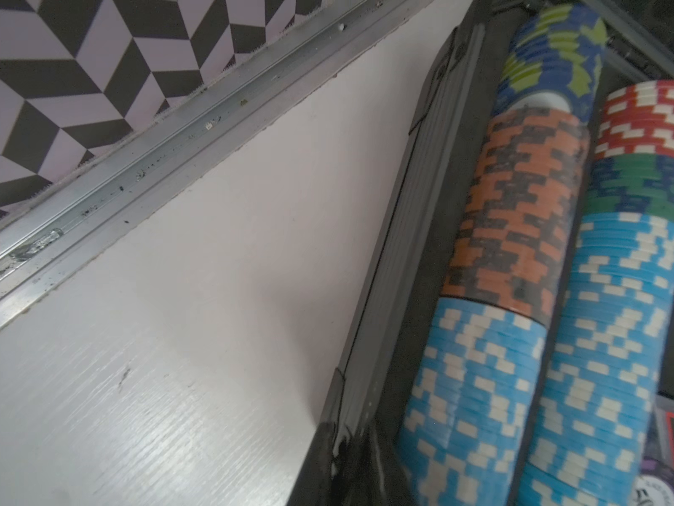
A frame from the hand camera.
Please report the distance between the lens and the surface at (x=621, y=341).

9.7 centimetres

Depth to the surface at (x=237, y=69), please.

18.2 centimetres

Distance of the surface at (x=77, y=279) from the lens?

13.5 centimetres

